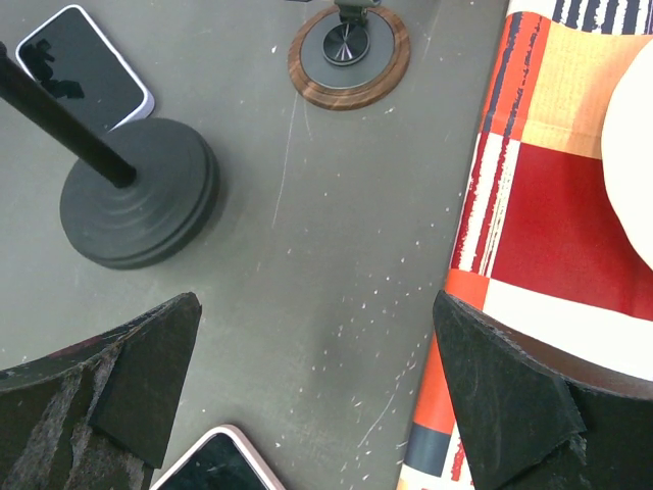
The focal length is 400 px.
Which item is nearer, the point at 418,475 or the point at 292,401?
the point at 418,475

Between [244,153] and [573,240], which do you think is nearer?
[573,240]

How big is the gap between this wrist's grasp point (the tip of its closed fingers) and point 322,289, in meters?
0.119

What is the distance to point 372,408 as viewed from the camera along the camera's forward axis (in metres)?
0.243

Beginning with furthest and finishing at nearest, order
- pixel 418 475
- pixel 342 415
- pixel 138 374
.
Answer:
pixel 342 415 > pixel 418 475 > pixel 138 374

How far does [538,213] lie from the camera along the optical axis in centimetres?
24.4

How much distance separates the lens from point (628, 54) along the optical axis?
258 millimetres

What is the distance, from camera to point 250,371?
264 millimetres

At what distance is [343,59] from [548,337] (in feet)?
0.762

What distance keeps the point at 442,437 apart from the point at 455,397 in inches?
4.62

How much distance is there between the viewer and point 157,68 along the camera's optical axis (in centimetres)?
34.3

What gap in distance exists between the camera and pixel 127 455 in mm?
94

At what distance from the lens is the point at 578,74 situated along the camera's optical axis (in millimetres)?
260

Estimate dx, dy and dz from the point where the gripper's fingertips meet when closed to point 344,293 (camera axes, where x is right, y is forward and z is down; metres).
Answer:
(0.016, 0.115, 0.010)

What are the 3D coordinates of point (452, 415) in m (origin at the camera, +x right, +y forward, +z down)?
(0.071, 0.225, 0.095)

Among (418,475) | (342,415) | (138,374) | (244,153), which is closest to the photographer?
(138,374)

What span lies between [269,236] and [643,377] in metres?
0.238

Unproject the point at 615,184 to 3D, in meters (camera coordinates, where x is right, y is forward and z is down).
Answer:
(0.153, 0.209, -0.034)

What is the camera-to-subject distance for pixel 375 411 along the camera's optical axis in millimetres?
242

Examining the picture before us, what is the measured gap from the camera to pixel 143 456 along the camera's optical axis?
10.3 centimetres

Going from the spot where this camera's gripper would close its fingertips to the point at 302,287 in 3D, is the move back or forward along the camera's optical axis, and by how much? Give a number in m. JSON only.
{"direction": "forward", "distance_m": 0.122}

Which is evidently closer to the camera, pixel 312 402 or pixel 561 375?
pixel 561 375

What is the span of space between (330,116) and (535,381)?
10.03 inches

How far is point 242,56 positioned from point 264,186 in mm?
120

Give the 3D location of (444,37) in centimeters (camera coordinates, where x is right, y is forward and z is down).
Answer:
(8.8, 29.6, -15.8)

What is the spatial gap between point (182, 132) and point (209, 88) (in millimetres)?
79

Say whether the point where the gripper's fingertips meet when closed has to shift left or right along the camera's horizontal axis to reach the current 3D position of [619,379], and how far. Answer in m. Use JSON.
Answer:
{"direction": "right", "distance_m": 0.060}
